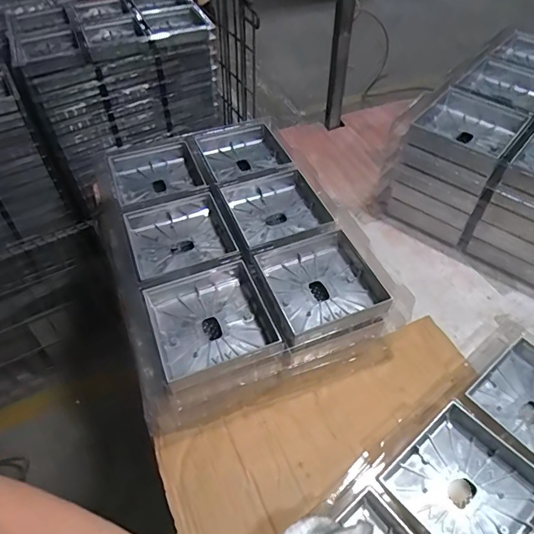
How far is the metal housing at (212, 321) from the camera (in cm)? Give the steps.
Endpoints: (156, 345), (265, 309)
True span ≈ 14.0 cm
Span in pixels = √((265 − 156)² + (345 − 309)²) = 115 px
Focal length ≈ 430 px
Depth = focal length × true span ÷ span in pixels = 430 × 14.0 ÷ 115 = 52.3 cm
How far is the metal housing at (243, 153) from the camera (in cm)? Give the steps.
Endpoints: (204, 161), (278, 140)
True span ≈ 13.4 cm
Span in pixels = √((278 − 204)² + (161 − 140)²) = 77 px
Depth = focal length × true span ÷ span in pixels = 430 × 13.4 ÷ 77 = 74.8 cm
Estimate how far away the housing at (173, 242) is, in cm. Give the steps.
Endpoints: (131, 248), (223, 223)
True span ≈ 13.7 cm
Span in pixels = √((223 − 131)² + (248 − 223)²) = 95 px
Depth = focal length × true span ÷ span in pixels = 430 × 13.7 ÷ 95 = 62.0 cm
